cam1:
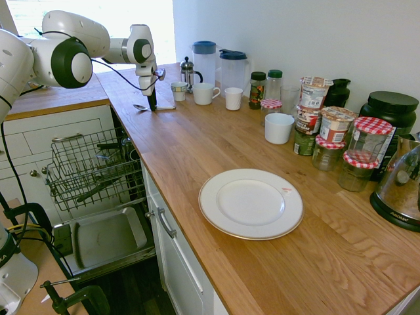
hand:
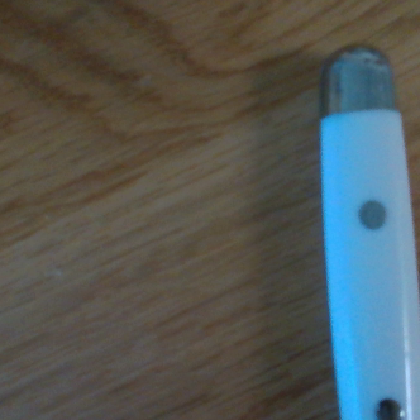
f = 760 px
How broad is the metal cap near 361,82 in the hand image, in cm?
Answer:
Roughly 1.2 cm
